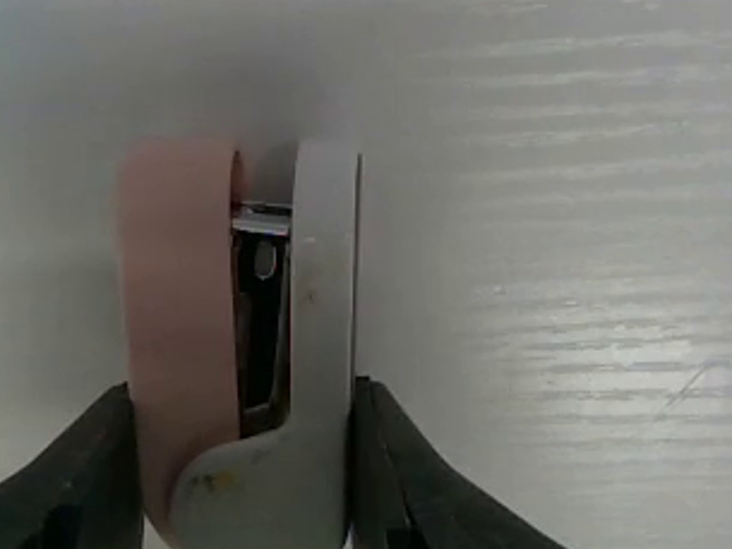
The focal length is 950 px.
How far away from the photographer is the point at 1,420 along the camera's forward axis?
16.0 cm

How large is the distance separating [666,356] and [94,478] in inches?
3.86

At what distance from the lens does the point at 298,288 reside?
12.2cm

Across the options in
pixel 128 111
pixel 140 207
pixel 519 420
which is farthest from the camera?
pixel 519 420

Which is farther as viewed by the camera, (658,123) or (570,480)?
(570,480)

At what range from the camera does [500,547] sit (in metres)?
0.08

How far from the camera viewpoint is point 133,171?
12.3 centimetres

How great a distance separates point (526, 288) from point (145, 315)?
0.206 feet

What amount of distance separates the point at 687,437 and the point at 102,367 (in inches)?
3.93

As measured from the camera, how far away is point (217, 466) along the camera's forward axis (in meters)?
0.13

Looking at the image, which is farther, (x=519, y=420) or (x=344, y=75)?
(x=519, y=420)

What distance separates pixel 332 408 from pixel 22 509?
0.05 metres

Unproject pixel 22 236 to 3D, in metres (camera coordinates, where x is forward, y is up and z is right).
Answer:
(0.149, 0.006, -0.055)

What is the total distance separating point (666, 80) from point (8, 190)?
0.335 feet

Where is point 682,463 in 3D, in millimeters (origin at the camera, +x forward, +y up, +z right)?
(167, -33, 54)

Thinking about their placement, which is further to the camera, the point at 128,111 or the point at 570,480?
the point at 570,480

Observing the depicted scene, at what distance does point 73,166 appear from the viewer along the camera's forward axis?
14.6 centimetres

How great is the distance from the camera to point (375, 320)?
0.16 m

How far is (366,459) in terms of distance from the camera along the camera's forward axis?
4.71 inches

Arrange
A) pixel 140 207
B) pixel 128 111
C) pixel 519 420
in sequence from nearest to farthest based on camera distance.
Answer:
pixel 140 207
pixel 128 111
pixel 519 420

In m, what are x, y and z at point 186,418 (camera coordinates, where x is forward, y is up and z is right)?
(0.128, -0.020, -0.025)

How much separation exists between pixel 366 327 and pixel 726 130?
0.205ft

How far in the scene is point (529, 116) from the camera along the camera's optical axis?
0.477ft
